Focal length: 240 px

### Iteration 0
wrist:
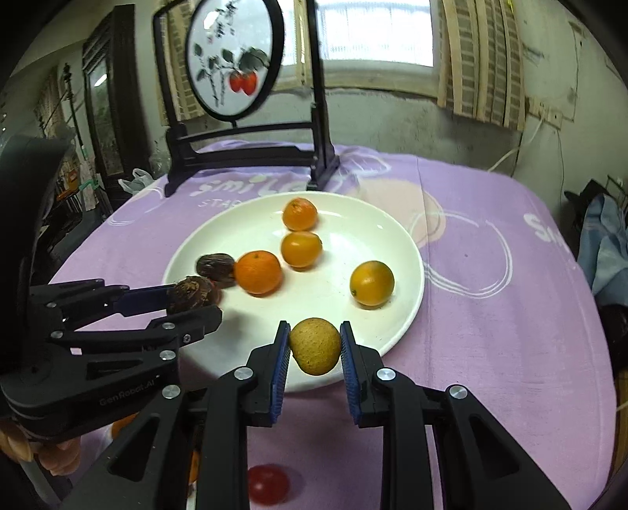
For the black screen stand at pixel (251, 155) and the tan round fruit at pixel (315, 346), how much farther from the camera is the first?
About 0.314 metres
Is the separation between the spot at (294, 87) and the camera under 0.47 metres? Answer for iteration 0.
No
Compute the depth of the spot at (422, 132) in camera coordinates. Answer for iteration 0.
About 0.784 metres

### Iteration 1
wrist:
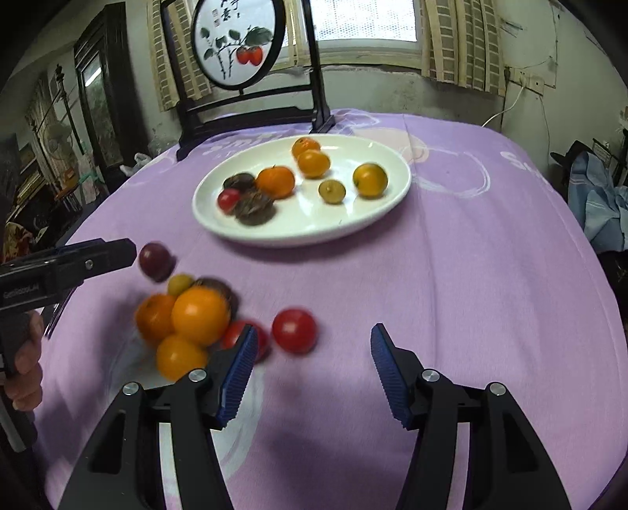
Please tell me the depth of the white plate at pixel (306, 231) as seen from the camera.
About 0.179 metres
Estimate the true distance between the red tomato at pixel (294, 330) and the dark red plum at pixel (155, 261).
About 0.163 metres
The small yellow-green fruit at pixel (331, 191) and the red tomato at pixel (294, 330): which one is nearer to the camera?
The red tomato
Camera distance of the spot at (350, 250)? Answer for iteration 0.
About 0.262 metres
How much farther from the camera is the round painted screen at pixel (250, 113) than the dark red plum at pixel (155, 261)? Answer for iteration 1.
About 0.239 metres
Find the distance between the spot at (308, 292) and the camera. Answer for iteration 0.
About 0.229 metres
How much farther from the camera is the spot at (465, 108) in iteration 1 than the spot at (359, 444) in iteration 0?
0.572 metres
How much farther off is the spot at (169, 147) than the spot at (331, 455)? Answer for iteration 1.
About 1.098 metres
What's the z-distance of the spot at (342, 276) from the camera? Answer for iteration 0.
About 0.238 metres
